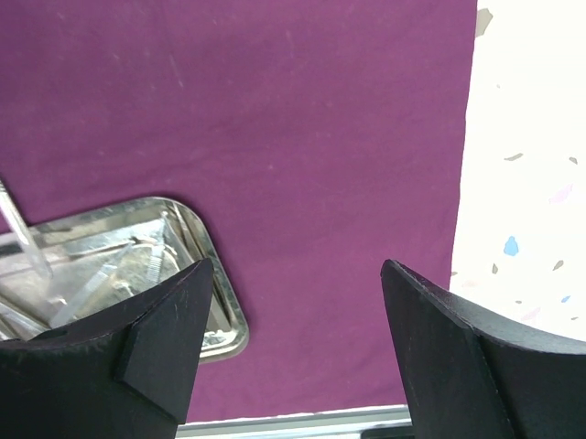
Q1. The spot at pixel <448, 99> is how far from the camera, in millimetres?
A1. 236 millimetres from the camera.

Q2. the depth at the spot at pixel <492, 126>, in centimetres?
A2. The depth is 24.6 centimetres.

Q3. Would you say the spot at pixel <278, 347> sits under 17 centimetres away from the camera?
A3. No.

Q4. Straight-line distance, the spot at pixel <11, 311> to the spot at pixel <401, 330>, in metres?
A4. 0.337 metres or so.

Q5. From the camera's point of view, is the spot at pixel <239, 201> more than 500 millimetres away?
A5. No.

